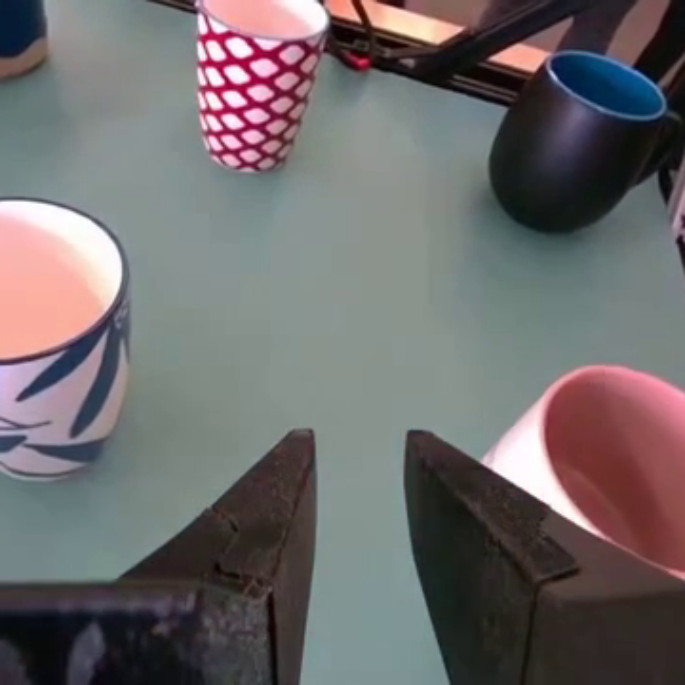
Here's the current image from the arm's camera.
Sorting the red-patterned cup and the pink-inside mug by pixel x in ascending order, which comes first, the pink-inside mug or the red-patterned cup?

the red-patterned cup

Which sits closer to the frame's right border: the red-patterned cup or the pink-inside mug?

the pink-inside mug

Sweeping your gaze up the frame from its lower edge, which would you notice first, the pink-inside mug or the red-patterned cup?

the pink-inside mug

